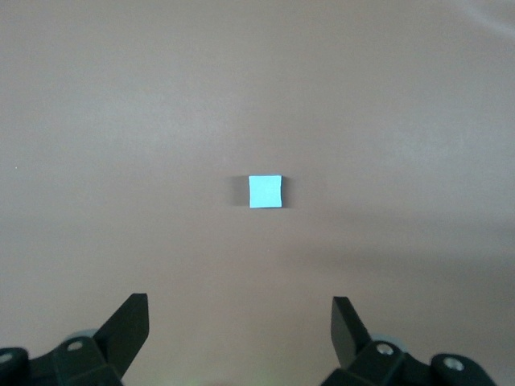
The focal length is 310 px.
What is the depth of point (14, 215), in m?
0.657
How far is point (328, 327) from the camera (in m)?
0.671
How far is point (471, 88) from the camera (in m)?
0.616
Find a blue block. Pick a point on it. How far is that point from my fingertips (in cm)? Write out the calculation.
Where the fingertips would meet: pixel (240, 314), depth ≈ 16.4 cm
Blue block: pixel (265, 186), depth ≈ 59.2 cm
Forward = object depth - fingertip depth = 59.2 - 16.4 = 42.8 cm
Right of the fingertips ≈ 2.2 cm
Down from the fingertips ≈ -8.0 cm
Straight-line distance = √(forward² + right² + down²) = √(42.8² + 2.2² + (-8.0)²) = 43.6 cm
